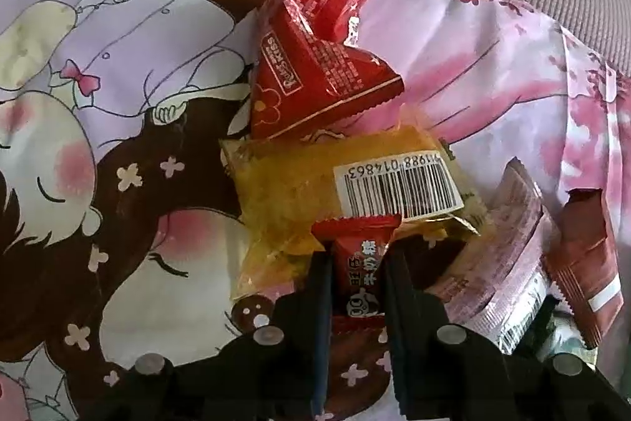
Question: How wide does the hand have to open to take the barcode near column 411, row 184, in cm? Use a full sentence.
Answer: From the image, the width of the barcode near column 411, row 184 is estimated at 2.2cm.

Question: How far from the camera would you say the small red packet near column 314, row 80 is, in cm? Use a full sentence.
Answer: The distance between the lens and the small red packet near column 314, row 80 is 15.2cm.

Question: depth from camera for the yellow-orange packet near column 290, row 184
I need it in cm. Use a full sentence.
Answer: In this image, the depth of the yellow-orange packet near column 290, row 184 is roughly 13.1cm.

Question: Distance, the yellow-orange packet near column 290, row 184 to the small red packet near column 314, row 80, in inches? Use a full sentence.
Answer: Between the yellow-orange packet near column 290, row 184 and the small red packet near column 314, row 80, the distance is 1.8in.

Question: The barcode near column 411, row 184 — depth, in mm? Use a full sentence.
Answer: The barcode near column 411, row 184 is at a depth of 134mm.

